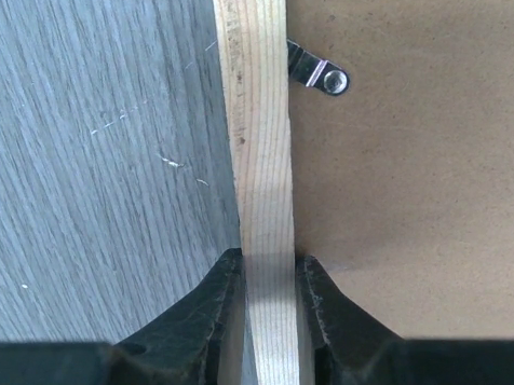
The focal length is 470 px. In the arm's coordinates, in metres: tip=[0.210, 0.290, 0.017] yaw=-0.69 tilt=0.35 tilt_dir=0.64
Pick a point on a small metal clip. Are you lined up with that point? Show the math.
Small metal clip: at (315, 72)
Spot straight below the gripper: (271, 263)
Offset right in the image ≈ 0.012 m
Offset up in the image ≈ 0.061 m
Image right, in the arm's axes = (cos(yaw), sin(yaw)) = (cos(-0.69), sin(-0.69)) = (0.771, -0.637)
Image up, in the arm's axes = (-sin(yaw), cos(yaw)) = (0.637, 0.771)
Move = offset right × image right + offset up × image up = 0.012 × (0.771, -0.637) + 0.061 × (0.637, 0.771) = (0.048, 0.039) m
Target = tip + move = (0.210, 0.290) + (0.048, 0.039) = (0.258, 0.329) m
Length of the move = √(0.048² + 0.039²) = 0.062 m
Lined up (within 0.02 m)? 0.062 ≥ 0.02, so no
